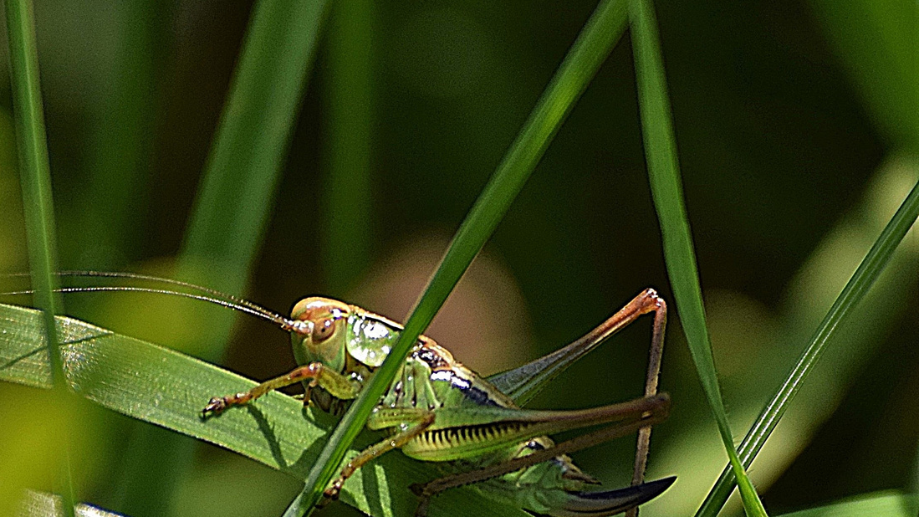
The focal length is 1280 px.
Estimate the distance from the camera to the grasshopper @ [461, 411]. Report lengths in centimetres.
6.5

